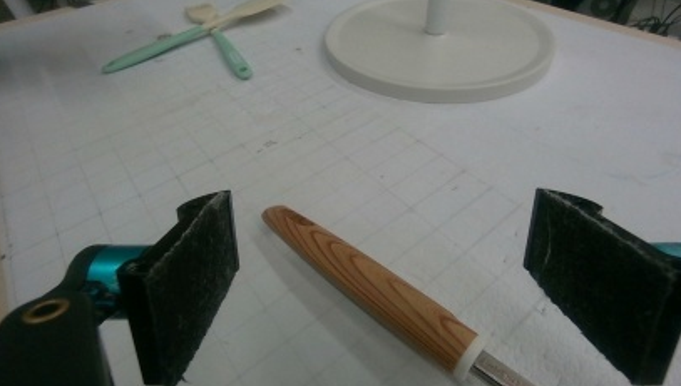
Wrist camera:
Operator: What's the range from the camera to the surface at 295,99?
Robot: roughly 29.1 centimeters
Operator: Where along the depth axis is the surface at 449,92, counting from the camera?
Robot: roughly 26.8 centimeters
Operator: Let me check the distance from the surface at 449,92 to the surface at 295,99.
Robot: roughly 11.9 centimeters
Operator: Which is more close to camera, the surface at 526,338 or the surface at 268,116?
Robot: the surface at 526,338
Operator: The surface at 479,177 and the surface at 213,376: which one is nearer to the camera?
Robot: the surface at 213,376
